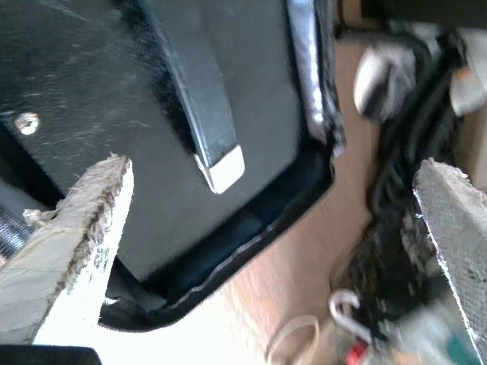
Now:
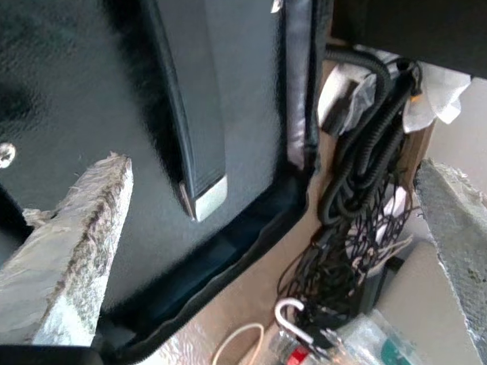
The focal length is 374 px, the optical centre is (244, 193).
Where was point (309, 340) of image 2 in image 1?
[368, 338]
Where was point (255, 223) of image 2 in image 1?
[279, 198]
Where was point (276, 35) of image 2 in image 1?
[280, 8]
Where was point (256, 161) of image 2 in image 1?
[274, 135]
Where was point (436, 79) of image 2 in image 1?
[482, 49]
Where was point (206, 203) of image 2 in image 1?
[224, 173]
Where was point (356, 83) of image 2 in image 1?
[394, 66]
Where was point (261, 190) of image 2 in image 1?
[284, 164]
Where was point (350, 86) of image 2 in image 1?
[388, 69]
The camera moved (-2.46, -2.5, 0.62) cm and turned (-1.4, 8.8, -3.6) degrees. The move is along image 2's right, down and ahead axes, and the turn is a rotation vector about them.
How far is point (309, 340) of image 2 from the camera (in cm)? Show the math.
In image 1: (368, 338)
Lens distortion: small
Without the rotation = (368, 338) rotated by (1.4, -8.8, 3.6) degrees = (298, 328)
Disparity in y = 328 - 340 = -12 px
Pixels from centre = 328 - 193 = 135 px
Depth = (focal length · move down - pixels from centre · move ahead) / disparity = (374 · (-2.5) - 135 · 0.62) / (-12) = (-935 - 83.7) / (-12) = -1018.7 / (-12) = 84.9 cm
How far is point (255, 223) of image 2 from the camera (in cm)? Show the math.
In image 1: (279, 198)
Lens distortion: small
Without the rotation = (279, 198) rotated by (1.4, -8.8, 3.6) degrees = (221, 189)
Disparity in x = 221 - 255 = -34 px
Pixels from centre = 221 - 244 = -23 px
Depth = (focal length · move right - pixels from centre · move ahead) / disparity = (374 · (-2.46) - (-23) · 0.62) / (-34) = (-920.04 - (-14.26)) / (-34) = -905.78 / (-34) = 26.6 cm
